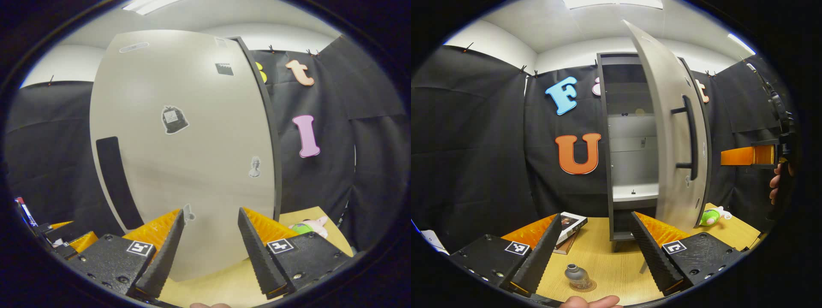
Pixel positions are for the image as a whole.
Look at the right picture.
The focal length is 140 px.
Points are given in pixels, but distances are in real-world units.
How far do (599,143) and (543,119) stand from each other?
460 mm

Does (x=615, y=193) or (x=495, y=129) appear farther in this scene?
(x=495, y=129)

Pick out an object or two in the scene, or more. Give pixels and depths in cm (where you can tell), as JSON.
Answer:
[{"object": "round coaster", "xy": [587, 287]}, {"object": "narrow grey cabinet", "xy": [632, 141], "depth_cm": 68.4}, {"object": "light wood worktop", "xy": [603, 253], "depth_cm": 44.7}]

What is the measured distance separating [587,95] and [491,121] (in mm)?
703

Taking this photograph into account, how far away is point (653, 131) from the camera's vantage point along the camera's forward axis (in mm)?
689

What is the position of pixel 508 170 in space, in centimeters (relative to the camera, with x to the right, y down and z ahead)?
(-66.1, 11.4, 65.7)

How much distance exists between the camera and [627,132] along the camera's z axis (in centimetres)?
68.6

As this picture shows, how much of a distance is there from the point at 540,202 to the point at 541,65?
142.0 centimetres

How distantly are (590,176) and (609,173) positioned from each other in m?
0.477

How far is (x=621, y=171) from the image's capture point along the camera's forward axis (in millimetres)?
680

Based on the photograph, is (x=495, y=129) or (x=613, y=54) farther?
(x=495, y=129)

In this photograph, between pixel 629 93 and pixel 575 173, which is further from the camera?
pixel 575 173

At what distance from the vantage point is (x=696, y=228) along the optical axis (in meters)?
0.514

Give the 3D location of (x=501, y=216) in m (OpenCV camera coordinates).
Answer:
(-0.694, 0.446, 0.537)

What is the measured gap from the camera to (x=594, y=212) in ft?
2.732

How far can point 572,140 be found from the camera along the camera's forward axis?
85.8 cm

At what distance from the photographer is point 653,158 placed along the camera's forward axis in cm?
68.3

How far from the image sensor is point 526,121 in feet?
2.619
